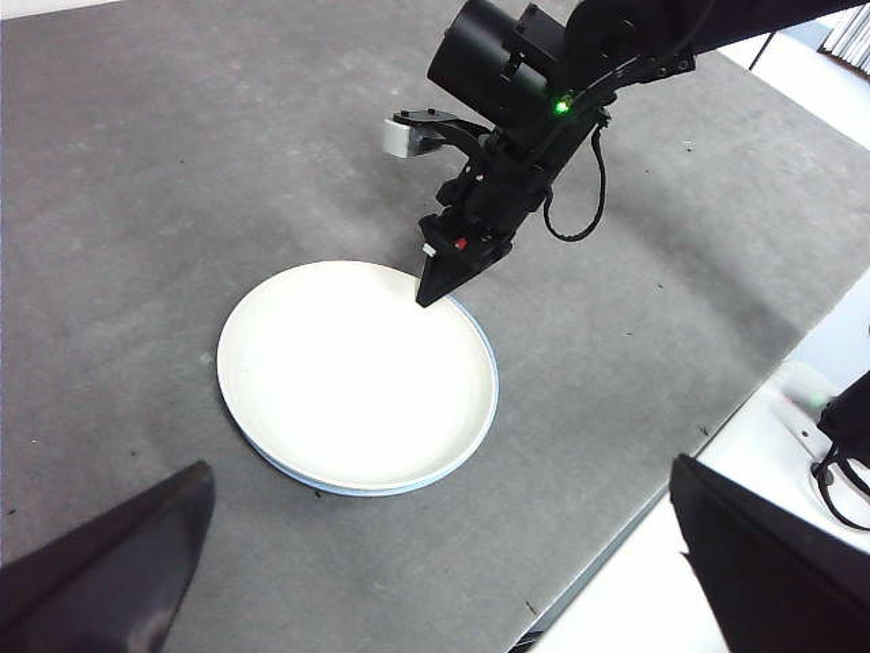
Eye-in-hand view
(1) How far is the white plate located at x=363, y=391 beyond where the jaws currently end, along the gripper axis? [inches] Answer in JSON.
Solution: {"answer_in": 12.4}
(2) Left of the end effector or right of it, where's the white plate located at x=363, y=391? Answer in JSON.
Solution: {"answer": "left"}
